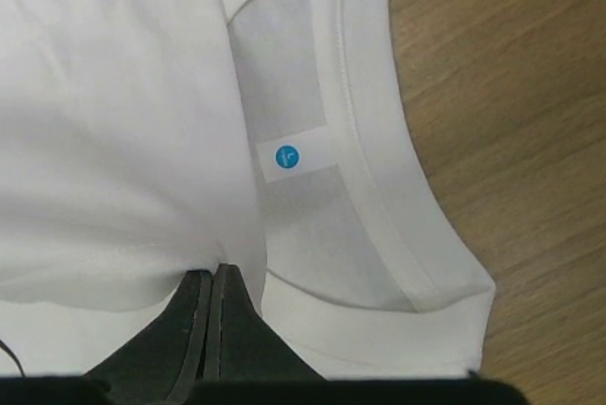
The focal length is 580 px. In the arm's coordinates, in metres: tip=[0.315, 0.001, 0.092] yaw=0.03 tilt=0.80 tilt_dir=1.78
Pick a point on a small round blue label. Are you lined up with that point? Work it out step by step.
Small round blue label: pixel (288, 157)
Going straight down, the gripper lands at: (254, 241)
Offset right in the picture ≈ 0.011 m
Offset up in the picture ≈ 0.031 m
Picture right, in the arm's axes = (cos(yaw), sin(yaw)) = (cos(0.03), sin(0.03)) = (1.000, 0.030)
Picture up, in the arm's axes = (-sin(yaw), cos(yaw)) = (-0.030, 1.000)
Move = offset right × picture right + offset up × picture up = 0.011 × (1.000, 0.030) + 0.031 × (-0.030, 1.000) = (0.010, 0.031) m
New position = tip + move = (0.315, 0.001) + (0.010, 0.031) = (0.325, 0.032) m
Length of the move = √(0.010² + 0.031²) = 0.033 m
Lined up (within 0.02 m)? 0.033 ≥ 0.02, so no
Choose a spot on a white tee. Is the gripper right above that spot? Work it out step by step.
White tee: pixel (12, 116)
Going straight down, the gripper lands at: (254, 241)
Offset right in the picture ≈ -0.096 m
Offset up in the picture ≈ 0.048 m
Picture right, in the arm's axes = (cos(yaw), sin(yaw)) = (cos(0.03), sin(0.03)) = (1.000, 0.030)
Picture up, in the arm's axes = (-sin(yaw), cos(yaw)) = (-0.030, 1.000)
Move = offset right × picture right + offset up × picture up = -0.096 × (1.000, 0.030) + 0.048 × (-0.030, 1.000) = (-0.097, 0.045) m
New position = tip + move = (0.315, 0.001) + (-0.097, 0.045) = (0.218, 0.046) m
Length of the move = √((-0.097)² + 0.045²) = 0.107 m
Lined up (within 0.02 m)? 0.107 ≥ 0.02, so no
